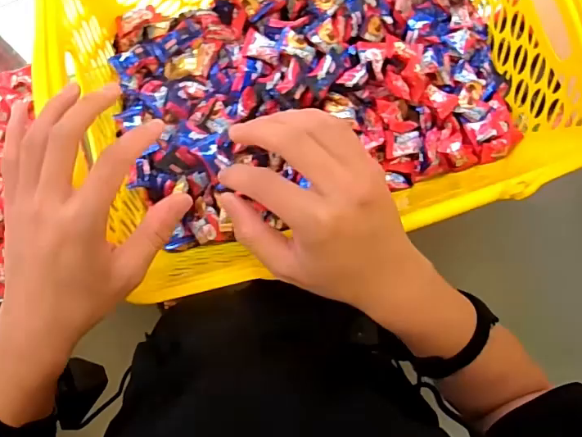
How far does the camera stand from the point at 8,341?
0.274m

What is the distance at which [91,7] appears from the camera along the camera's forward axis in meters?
0.410

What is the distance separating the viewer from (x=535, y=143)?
47.8 cm

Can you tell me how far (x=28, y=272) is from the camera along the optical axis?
265mm

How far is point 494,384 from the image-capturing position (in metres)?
0.382

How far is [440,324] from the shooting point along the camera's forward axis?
345 millimetres

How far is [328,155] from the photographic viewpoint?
0.935 ft

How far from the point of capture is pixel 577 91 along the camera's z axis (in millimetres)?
421
